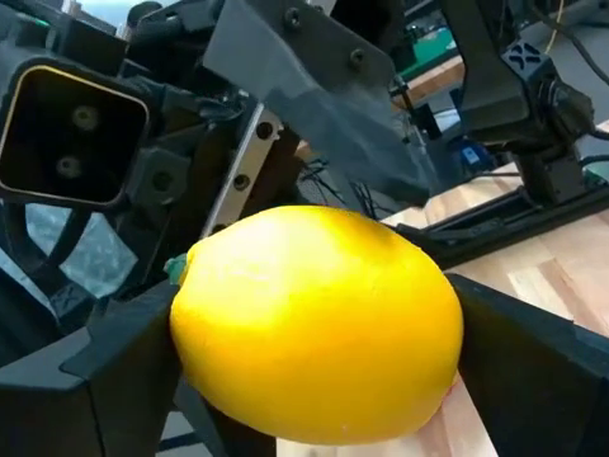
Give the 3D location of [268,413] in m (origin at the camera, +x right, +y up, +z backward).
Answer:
(-0.007, -0.033, -0.074)

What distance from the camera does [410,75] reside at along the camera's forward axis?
1504 mm

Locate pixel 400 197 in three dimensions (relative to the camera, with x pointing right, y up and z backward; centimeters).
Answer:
(1.8, 0.6, -7.7)

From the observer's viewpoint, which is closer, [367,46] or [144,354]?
[144,354]

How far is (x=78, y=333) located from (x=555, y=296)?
386mm

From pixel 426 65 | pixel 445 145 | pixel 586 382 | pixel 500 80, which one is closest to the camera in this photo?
pixel 586 382

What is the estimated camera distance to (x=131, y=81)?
144mm

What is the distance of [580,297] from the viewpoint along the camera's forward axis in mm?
344

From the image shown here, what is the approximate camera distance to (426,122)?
2798 mm

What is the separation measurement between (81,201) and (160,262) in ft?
0.116

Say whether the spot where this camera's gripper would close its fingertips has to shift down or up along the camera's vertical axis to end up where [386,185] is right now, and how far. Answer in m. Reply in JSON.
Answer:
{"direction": "up", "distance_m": 0.026}

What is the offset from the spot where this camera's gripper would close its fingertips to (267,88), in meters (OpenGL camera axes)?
(-0.016, 0.056, -0.001)

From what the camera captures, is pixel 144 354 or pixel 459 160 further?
pixel 459 160

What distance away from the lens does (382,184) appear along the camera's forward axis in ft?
0.252

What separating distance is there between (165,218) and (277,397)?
0.100 m

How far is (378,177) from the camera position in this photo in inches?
3.03

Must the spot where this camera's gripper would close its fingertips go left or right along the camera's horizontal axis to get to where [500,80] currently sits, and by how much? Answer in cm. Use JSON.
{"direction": "right", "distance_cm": 16.8}

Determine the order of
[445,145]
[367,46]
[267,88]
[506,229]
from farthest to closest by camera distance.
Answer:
[445,145] → [506,229] → [367,46] → [267,88]

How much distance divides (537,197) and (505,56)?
0.157m

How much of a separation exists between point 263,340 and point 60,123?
0.108 m

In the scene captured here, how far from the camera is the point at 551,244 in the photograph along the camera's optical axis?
414mm

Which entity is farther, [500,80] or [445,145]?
[445,145]

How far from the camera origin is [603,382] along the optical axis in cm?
6.5

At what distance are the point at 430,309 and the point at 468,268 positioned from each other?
0.399 metres

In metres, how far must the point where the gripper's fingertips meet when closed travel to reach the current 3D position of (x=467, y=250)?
0.384

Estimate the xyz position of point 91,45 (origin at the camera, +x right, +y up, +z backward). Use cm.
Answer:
(-7.1, 6.1, -13.2)

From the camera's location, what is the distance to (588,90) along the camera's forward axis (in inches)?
106.78
